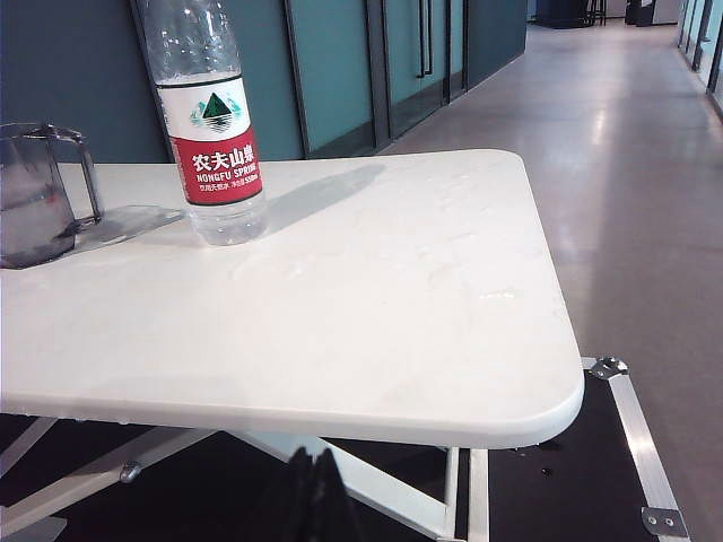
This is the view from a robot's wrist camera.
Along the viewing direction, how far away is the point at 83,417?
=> 27.6 centimetres, roughly.
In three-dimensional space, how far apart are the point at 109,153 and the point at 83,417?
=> I'd say 183.6 centimetres.
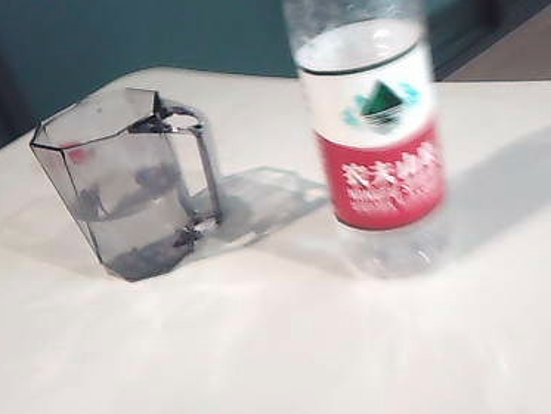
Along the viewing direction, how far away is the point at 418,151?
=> 33.3 centimetres, roughly.
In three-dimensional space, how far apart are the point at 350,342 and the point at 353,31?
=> I'd say 15.5 centimetres.
